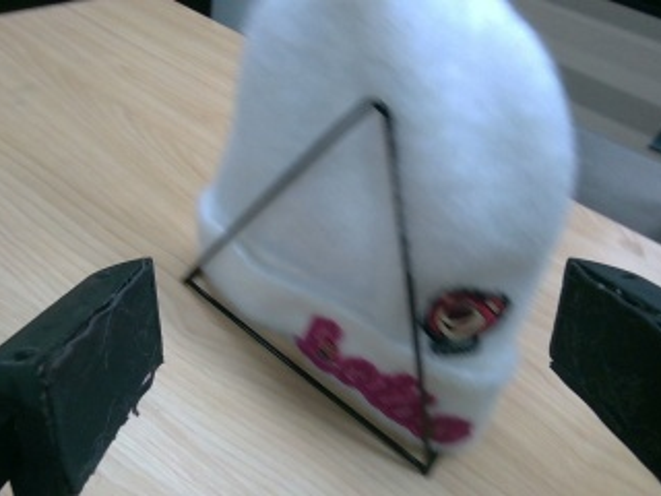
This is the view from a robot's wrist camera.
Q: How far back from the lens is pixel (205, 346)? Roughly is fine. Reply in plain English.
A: It's roughly 271 mm from the lens.
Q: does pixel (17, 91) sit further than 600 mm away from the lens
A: no
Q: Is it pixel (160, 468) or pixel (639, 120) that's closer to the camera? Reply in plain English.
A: Pixel (160, 468), by the look of it.
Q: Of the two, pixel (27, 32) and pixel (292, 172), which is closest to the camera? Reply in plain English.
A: Closer: pixel (292, 172)
